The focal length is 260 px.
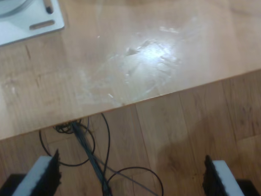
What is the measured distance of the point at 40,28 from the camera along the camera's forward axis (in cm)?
31.3

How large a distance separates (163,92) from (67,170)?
87.3 centimetres

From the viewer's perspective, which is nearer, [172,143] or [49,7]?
[49,7]

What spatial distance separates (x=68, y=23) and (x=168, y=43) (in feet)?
0.42

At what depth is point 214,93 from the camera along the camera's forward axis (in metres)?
1.12

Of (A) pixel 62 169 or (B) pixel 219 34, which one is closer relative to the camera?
(B) pixel 219 34

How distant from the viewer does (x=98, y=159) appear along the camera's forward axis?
3.610 ft

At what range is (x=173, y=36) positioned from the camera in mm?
328

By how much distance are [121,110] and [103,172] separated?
279 mm

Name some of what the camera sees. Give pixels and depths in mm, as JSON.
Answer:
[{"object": "wooden floor", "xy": [184, 137], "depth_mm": 1125}]

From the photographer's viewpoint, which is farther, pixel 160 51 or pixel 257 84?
pixel 257 84

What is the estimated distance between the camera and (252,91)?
1.13 meters

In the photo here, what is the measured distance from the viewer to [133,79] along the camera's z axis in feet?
1.09

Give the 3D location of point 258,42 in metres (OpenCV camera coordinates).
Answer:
(0.165, -0.072, 0.333)

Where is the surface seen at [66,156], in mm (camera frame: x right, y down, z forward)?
(-266, 244, 1087)

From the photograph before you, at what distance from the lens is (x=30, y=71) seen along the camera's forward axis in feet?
1.05

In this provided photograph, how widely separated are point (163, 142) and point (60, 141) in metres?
0.44

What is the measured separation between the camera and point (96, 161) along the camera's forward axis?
1.10 m
